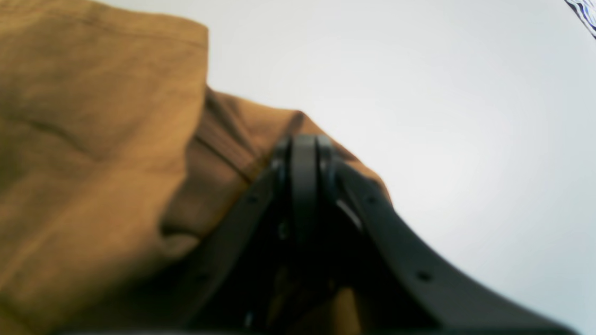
Can you estimate how far the spot at pixel column 444, row 216 is from the spot at pixel column 535, row 178? [millimeters] Roughly is fine. Answer: The distance separating the spot at pixel column 535, row 178 and the spot at pixel column 444, row 216 is roughly 77 millimetres.
Camera-wise, the spot at pixel column 535, row 178 or the spot at pixel column 266, row 125, which is closer? Answer: The nearer to the camera, of the spot at pixel column 535, row 178 and the spot at pixel column 266, row 125, is the spot at pixel column 266, row 125.
Is the spot at pixel column 356, row 150 nearer than 220 millimetres to the camera or not? Yes or no? Answer: yes
What distance separates the spot at pixel column 409, row 2 from the camera? [millimeters] Roughly is fine. Answer: The z-distance from the camera to the spot at pixel column 409, row 2 is 219 millimetres.
How far is the spot at pixel column 433, row 142 beyond the spot at pixel column 444, row 216 as seen from the camera? [millimeters] Roughly is fine. Answer: The camera's distance to the spot at pixel column 433, row 142 is greater than its distance to the spot at pixel column 444, row 216 by 21 millimetres.
